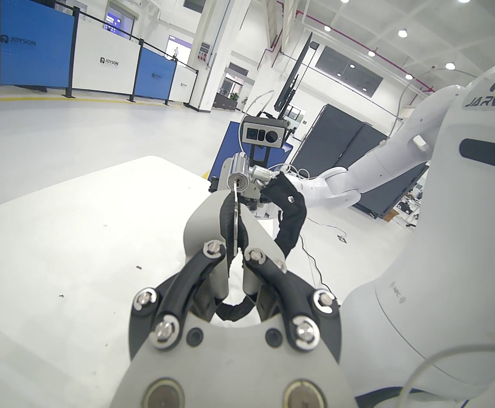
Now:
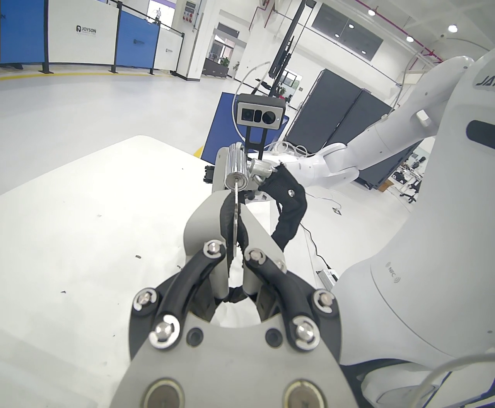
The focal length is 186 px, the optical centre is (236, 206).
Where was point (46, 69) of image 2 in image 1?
[68, 94]
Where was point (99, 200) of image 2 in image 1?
[107, 211]
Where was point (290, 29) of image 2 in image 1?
[295, 68]
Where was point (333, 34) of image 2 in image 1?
[335, 73]
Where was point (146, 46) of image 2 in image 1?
[163, 80]
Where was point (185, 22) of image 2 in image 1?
[199, 60]
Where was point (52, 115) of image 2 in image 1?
[70, 135]
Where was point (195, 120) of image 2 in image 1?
[204, 146]
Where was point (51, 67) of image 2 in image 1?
[73, 93]
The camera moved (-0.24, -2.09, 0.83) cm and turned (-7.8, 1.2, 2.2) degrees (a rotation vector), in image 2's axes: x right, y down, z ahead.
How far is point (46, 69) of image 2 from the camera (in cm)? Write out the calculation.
In image 1: (68, 94)
Lens distortion: too large to triangulate
Depth by eye ~ 224.0 cm
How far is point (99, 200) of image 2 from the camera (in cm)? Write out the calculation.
In image 1: (107, 211)
Lens distortion: small
With the camera's turn undone = (107, 211) rotated by (7.8, -1.2, -2.2) degrees = (100, 191)
Parallax in y = 191 - 200 = -9 px, too small to triangulate
Depth by eye ~ 42.1 cm
